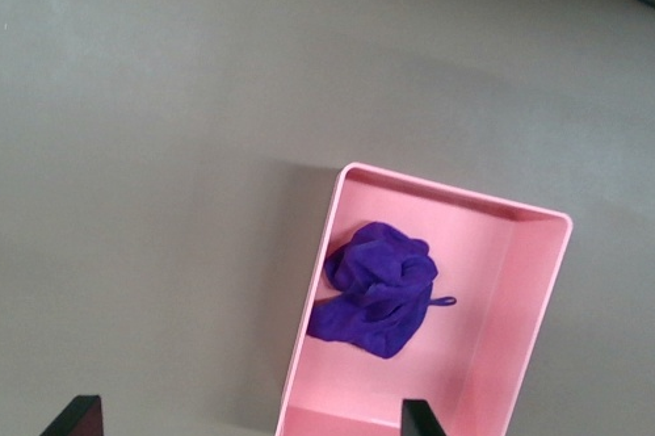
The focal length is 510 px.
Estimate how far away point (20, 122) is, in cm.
57.6
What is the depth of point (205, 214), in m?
0.598
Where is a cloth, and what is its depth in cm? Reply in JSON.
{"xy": [385, 272], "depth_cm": 55.2}
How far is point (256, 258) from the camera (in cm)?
60.8
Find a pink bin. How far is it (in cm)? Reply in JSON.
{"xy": [495, 248], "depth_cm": 61.2}
